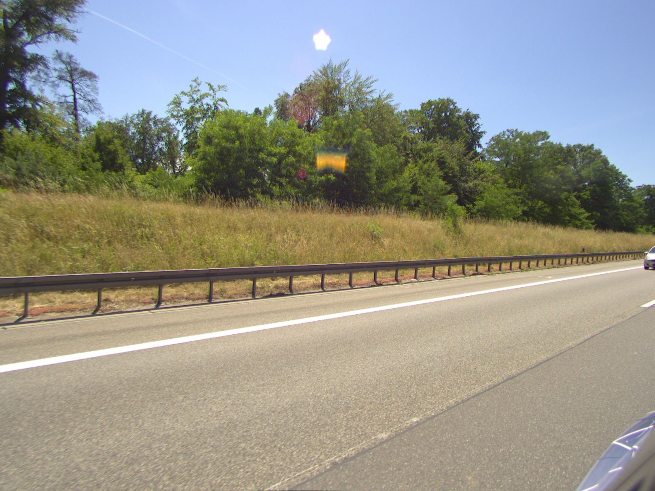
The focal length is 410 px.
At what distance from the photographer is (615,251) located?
38250mm

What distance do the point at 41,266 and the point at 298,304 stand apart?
627 cm

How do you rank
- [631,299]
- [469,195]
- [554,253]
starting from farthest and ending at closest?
[469,195] → [554,253] → [631,299]

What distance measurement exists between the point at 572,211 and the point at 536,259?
45100 millimetres

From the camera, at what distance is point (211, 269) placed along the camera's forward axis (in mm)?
10153

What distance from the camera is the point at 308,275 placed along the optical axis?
14360 millimetres

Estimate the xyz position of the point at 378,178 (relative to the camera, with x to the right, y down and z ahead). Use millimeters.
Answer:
(4158, -5371, 33945)

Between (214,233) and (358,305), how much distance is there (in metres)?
6.21

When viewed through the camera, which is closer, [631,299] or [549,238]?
[631,299]

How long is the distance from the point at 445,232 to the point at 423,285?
453 inches

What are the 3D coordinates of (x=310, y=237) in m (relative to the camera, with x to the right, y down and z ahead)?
(-0.71, -0.31, 16.76)

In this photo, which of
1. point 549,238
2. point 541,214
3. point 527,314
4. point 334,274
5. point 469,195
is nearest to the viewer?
point 527,314

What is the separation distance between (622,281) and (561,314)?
31.8ft

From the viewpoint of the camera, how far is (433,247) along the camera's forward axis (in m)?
22.2

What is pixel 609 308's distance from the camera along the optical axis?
9.64 meters

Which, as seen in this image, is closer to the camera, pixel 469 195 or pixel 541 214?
pixel 469 195

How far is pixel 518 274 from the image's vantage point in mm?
19799

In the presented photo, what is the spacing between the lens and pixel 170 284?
10957mm

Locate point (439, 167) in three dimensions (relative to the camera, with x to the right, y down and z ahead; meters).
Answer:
(12.48, -8.35, 46.23)

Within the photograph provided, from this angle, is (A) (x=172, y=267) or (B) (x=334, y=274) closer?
(A) (x=172, y=267)

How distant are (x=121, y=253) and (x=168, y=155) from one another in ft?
206

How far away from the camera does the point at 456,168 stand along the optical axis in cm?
5125

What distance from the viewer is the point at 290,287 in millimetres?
12172
